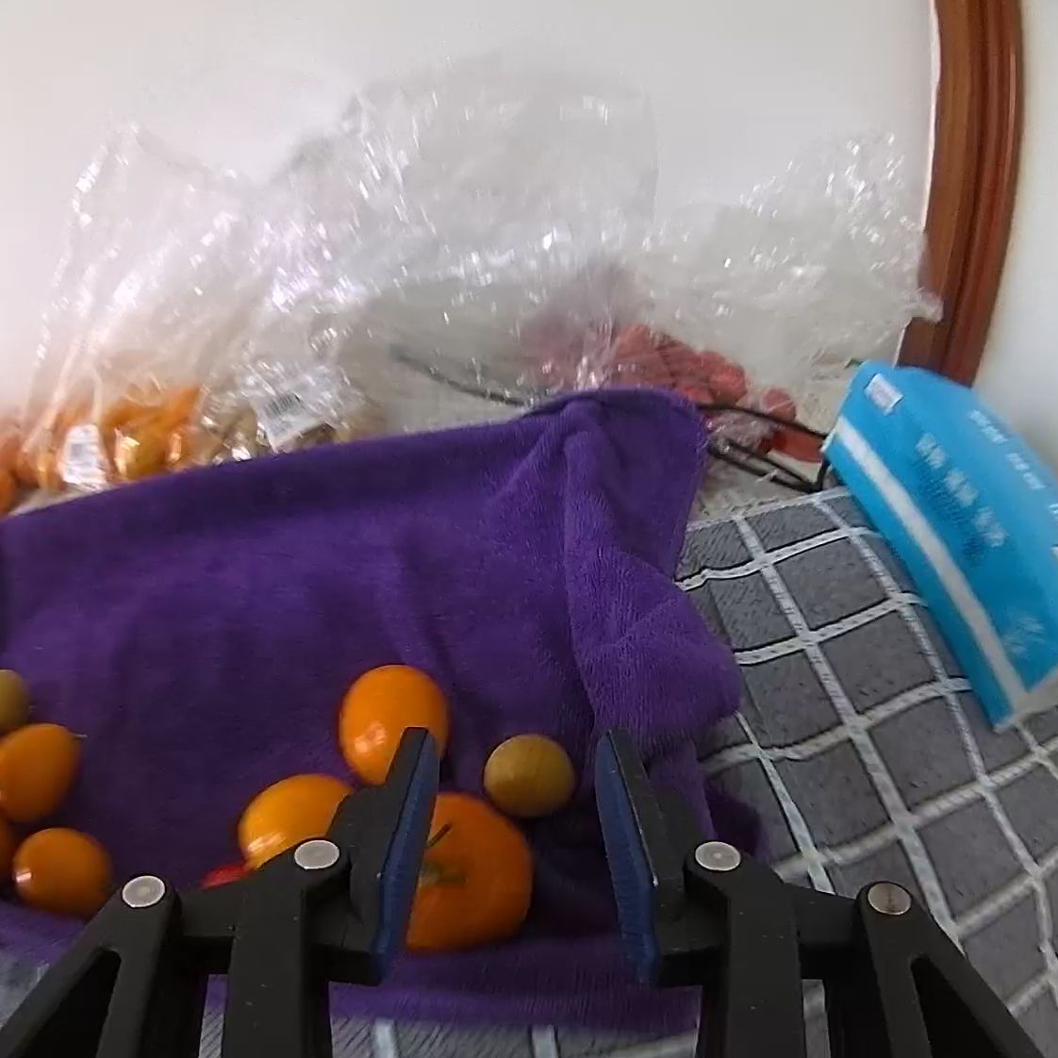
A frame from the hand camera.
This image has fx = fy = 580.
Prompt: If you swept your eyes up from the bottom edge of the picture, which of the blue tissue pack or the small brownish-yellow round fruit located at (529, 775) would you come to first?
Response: the small brownish-yellow round fruit

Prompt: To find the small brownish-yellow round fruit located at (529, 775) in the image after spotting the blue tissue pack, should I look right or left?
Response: left

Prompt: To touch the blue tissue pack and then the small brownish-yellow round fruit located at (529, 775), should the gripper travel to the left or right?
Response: left

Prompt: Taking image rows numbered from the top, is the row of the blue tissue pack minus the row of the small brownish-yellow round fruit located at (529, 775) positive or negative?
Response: negative

